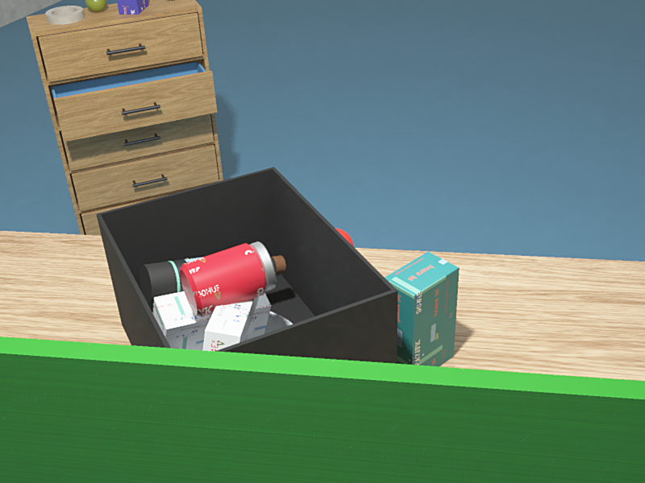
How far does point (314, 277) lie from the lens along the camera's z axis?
1283mm

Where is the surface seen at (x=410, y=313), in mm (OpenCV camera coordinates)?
(125, 102, 1119)

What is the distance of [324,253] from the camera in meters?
1.213

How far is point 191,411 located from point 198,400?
0.052ft

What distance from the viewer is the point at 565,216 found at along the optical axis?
2.832m

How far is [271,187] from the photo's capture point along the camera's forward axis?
134.1cm

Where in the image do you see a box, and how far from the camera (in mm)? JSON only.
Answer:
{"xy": [426, 310], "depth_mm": 1132}

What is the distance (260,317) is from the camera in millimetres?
1236

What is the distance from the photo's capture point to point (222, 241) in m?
1.349

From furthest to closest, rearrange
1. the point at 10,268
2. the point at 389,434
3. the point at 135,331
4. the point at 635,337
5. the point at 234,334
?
the point at 10,268 → the point at 635,337 → the point at 135,331 → the point at 234,334 → the point at 389,434

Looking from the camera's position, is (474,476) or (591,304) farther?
(591,304)

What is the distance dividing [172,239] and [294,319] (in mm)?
243

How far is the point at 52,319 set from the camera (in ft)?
4.470

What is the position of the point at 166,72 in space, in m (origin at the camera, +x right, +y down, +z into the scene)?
(-0.515, -0.557, 2.615)

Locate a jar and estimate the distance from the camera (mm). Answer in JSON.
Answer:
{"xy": [227, 278], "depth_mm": 1084}

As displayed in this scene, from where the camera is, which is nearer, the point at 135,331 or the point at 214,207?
the point at 135,331

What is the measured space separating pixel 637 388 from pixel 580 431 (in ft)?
0.176

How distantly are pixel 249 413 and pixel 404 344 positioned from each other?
54.8cm

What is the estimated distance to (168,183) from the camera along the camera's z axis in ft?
8.997
